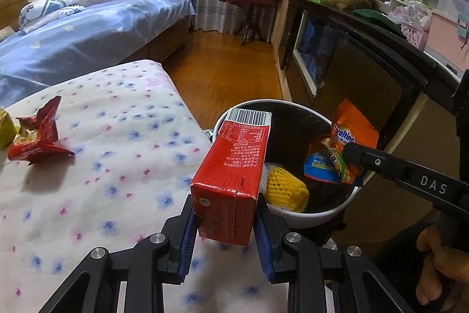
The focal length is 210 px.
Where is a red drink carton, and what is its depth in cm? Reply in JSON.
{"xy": [225, 184], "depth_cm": 8.8}
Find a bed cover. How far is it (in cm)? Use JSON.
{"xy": [94, 39], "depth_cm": 52.4}
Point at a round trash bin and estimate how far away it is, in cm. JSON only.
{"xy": [296, 124], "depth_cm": 31.8}
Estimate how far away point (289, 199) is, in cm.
29.3
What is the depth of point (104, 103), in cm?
22.8
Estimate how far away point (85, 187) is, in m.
0.146
